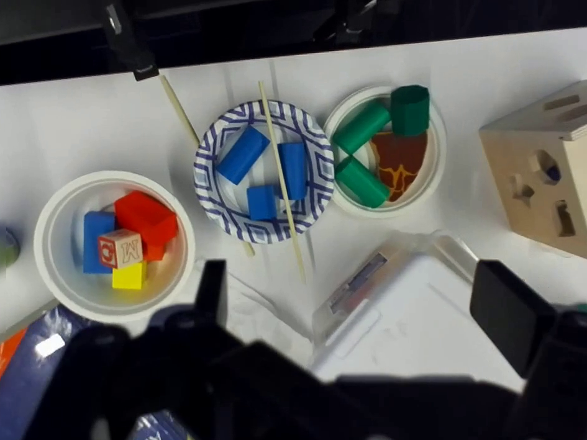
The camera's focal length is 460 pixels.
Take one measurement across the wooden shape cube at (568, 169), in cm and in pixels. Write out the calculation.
True span ~ 19.7 cm
Opposite edges: (568, 86), (568, 252)
Span in the image = 252 - 86 = 166 px
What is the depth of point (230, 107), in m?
0.500
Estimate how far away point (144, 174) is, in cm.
50.1
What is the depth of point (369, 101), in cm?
50.7
